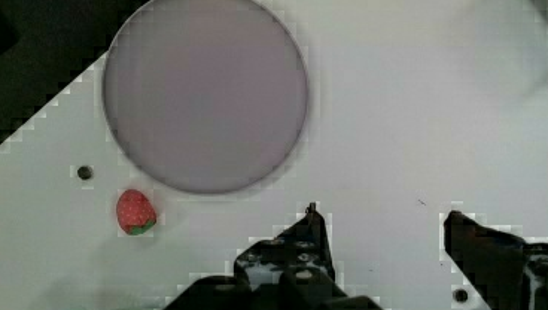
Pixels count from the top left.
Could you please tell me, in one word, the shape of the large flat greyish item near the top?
Round
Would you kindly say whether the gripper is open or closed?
The gripper is open.
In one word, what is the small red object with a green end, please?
Strawberry
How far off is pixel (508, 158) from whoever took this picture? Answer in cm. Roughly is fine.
52
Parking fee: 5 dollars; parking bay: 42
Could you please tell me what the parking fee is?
The parking fee is 5 dollars.
